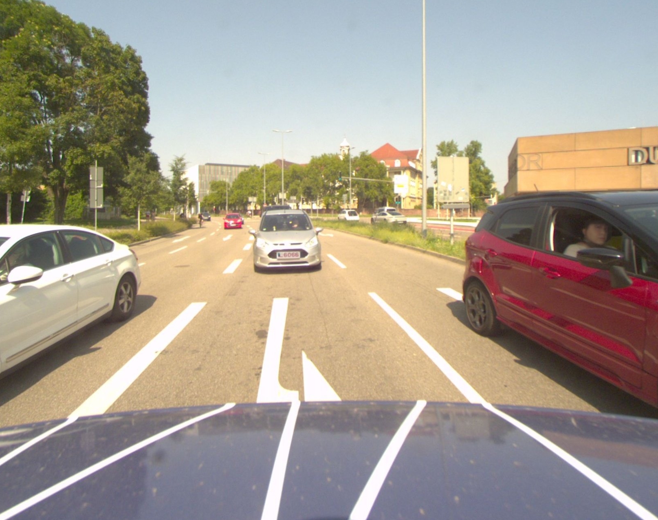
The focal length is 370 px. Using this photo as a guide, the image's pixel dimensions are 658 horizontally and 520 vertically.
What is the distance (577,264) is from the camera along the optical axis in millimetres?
3700

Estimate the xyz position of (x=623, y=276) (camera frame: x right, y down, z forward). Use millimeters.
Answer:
(2671, 123, 3708)

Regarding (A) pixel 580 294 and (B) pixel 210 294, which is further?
(B) pixel 210 294

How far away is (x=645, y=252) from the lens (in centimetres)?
374

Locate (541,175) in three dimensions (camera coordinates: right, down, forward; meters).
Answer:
(17.58, -7.23, 32.24)

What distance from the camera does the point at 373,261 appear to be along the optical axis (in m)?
11.9

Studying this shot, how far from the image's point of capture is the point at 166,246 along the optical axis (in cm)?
1864

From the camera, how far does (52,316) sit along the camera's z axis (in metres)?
3.61

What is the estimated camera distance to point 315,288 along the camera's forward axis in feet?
26.3

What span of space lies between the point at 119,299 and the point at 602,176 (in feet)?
118

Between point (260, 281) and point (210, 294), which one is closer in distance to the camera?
point (210, 294)

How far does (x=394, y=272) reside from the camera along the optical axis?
9861 mm

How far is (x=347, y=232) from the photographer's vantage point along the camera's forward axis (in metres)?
24.4

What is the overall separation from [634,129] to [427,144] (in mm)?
24315

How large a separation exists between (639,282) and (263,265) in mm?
6764

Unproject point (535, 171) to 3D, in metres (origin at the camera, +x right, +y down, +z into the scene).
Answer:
(17.15, -7.59, 32.36)

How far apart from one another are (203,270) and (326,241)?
924 cm

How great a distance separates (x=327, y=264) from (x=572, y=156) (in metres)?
29.3

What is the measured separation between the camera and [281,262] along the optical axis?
875 cm

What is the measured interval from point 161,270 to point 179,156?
25365 millimetres

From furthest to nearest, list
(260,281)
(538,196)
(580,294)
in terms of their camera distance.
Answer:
(538,196), (260,281), (580,294)

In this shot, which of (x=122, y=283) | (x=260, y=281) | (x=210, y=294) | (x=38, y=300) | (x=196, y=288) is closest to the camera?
(x=38, y=300)

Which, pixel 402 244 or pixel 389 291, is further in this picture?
pixel 402 244
